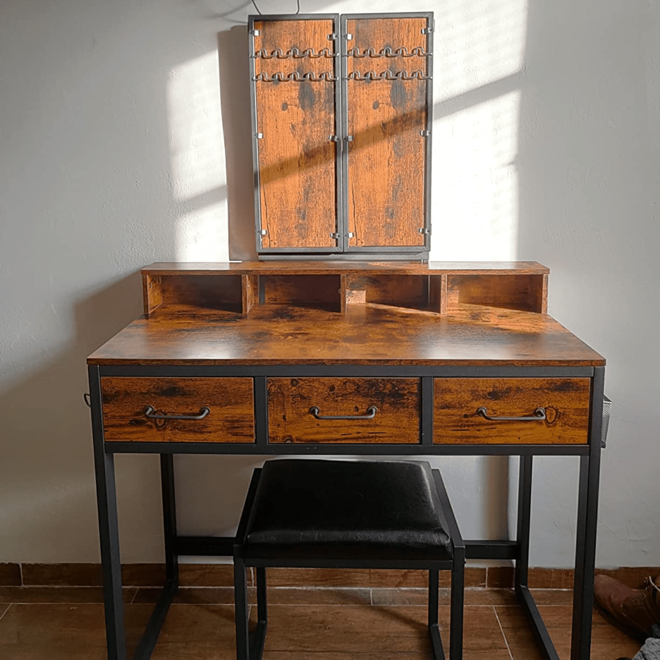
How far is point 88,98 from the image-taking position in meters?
2.27

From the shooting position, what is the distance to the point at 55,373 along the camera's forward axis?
245 cm

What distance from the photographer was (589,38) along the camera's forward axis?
2.19 meters

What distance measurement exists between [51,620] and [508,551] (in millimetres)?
1423

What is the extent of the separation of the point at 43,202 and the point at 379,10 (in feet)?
3.70

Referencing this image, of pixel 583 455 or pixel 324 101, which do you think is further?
pixel 324 101

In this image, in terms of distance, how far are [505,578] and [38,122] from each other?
2.00m

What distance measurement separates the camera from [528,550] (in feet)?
8.05

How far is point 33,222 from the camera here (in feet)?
7.71

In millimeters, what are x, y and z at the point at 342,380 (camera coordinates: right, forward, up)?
(28, 1725, -110)

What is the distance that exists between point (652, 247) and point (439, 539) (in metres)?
1.12

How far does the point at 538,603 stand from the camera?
8.05 ft

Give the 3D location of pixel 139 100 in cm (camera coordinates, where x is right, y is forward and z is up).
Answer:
(-55, 227, 66)

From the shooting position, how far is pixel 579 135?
2.24m

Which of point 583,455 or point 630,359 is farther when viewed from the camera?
point 630,359

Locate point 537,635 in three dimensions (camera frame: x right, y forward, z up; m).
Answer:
(0.60, 2.26, -0.88)

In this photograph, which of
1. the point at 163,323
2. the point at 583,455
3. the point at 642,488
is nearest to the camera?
the point at 583,455

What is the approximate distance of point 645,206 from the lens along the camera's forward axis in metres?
2.28

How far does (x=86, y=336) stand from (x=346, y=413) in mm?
1047

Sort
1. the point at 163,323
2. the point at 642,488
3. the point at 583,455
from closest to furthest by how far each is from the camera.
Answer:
the point at 583,455
the point at 163,323
the point at 642,488

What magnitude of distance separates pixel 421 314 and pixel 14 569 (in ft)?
5.18

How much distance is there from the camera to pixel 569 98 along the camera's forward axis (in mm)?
2225

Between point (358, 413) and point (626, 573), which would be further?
point (626, 573)
